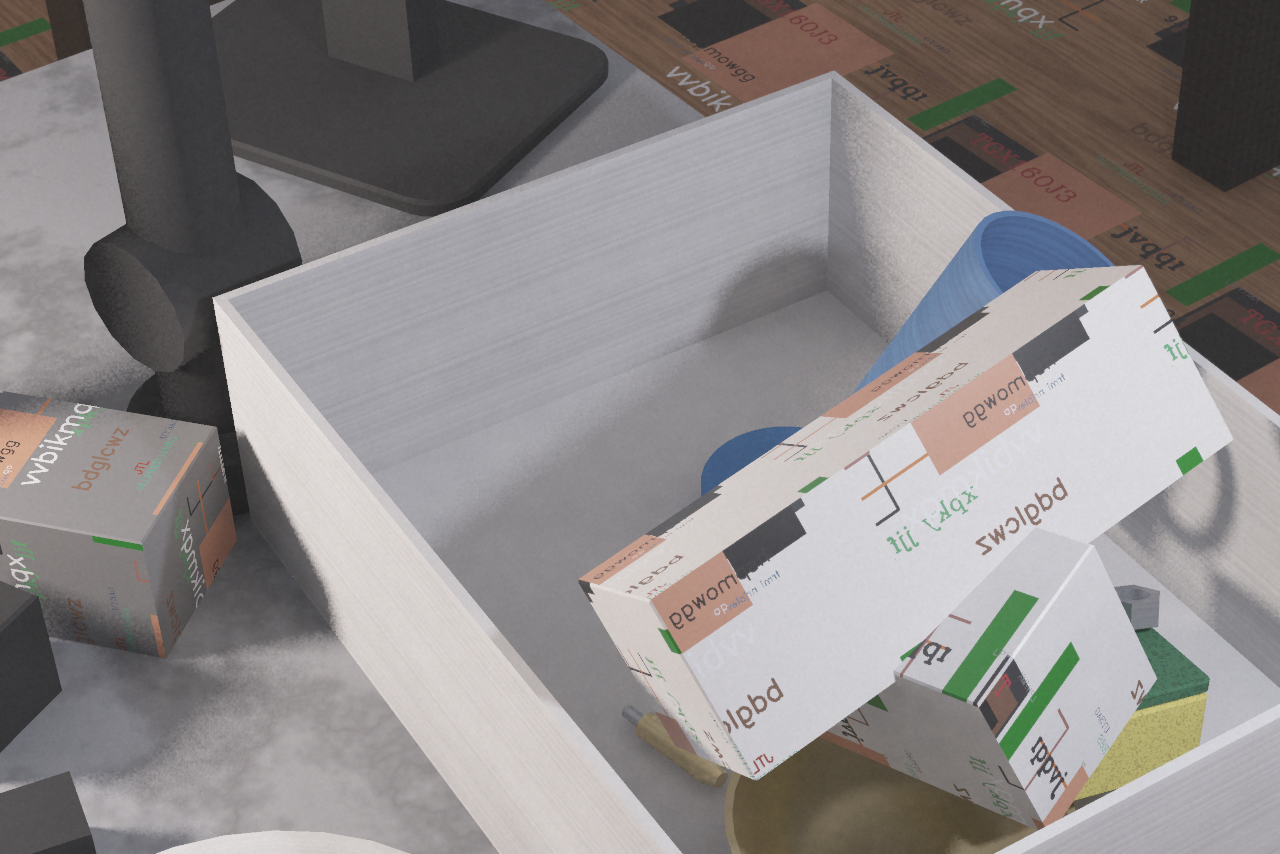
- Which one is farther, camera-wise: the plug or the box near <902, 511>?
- The plug
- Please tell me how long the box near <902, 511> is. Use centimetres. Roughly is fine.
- 22 cm
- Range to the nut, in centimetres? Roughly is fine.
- 91 cm
